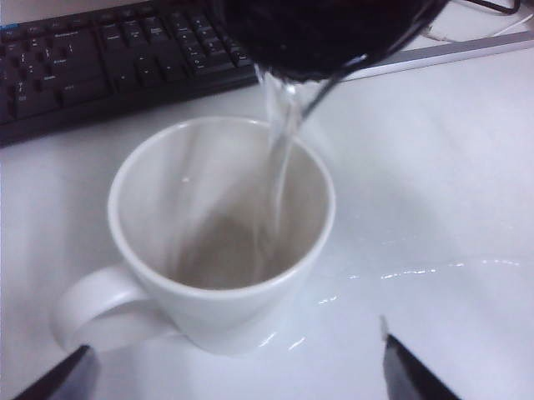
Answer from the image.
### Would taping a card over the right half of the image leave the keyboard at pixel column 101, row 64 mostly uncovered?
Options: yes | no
yes

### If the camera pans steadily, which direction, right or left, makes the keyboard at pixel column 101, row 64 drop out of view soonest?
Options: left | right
right

